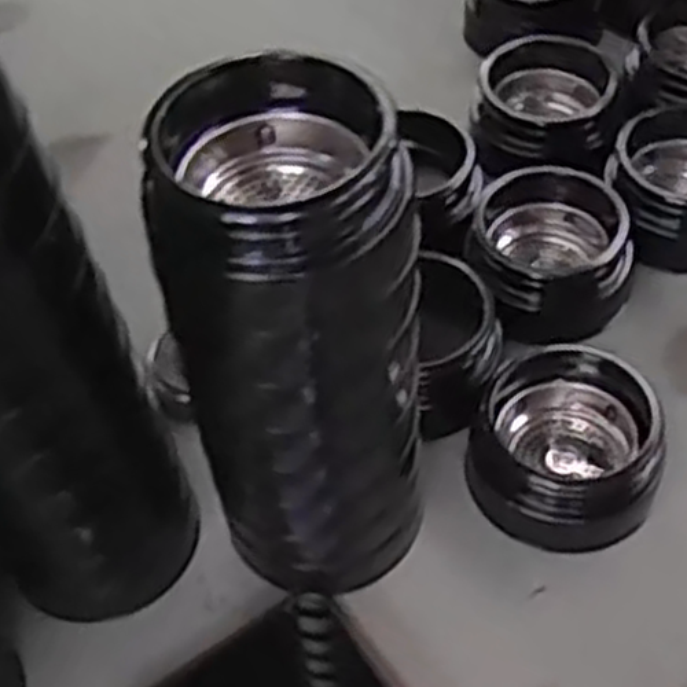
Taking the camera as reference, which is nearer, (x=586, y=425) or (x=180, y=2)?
(x=586, y=425)

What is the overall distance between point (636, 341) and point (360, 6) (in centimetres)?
25.5

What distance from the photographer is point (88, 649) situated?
0.34 metres

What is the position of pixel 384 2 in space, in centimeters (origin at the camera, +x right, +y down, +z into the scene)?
(2.1, -17.3, 56.4)

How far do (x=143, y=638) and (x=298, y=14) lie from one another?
1.150 ft

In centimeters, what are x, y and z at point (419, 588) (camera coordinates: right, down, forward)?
(2.4, 7.8, 34.6)

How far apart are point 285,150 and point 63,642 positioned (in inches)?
6.96

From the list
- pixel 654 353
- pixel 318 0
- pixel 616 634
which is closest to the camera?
pixel 616 634

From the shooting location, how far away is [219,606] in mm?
351

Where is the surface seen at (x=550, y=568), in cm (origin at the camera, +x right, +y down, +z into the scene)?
(6.7, 7.3, 35.1)

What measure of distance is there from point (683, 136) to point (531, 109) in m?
0.07

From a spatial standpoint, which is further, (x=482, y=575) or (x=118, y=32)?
(x=118, y=32)

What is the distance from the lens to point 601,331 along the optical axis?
406mm

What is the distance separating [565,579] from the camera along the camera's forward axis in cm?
34.9

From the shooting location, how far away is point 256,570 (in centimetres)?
35.5

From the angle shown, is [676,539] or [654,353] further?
[654,353]

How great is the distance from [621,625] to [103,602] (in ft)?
0.54

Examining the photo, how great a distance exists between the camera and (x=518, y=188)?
426 millimetres

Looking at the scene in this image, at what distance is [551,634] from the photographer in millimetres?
338

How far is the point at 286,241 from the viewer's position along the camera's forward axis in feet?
0.79

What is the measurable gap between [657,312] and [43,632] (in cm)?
24.8

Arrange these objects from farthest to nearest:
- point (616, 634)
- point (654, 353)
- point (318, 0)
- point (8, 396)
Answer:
1. point (318, 0)
2. point (654, 353)
3. point (616, 634)
4. point (8, 396)

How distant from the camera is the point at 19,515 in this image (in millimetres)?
303
